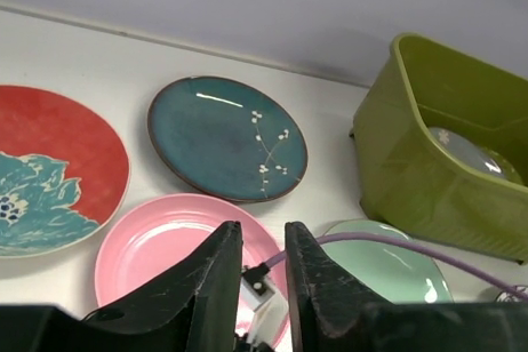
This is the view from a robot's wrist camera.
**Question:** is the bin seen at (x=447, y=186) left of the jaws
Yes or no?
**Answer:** no

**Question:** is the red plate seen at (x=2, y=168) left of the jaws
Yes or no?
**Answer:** yes

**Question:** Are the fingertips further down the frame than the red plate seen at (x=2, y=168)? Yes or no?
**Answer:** yes

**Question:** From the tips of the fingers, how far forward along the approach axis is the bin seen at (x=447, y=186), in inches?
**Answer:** about 9.2 inches

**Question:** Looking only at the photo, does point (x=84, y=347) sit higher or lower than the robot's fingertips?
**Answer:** lower

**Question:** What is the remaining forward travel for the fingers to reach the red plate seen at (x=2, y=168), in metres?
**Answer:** about 0.206 metres

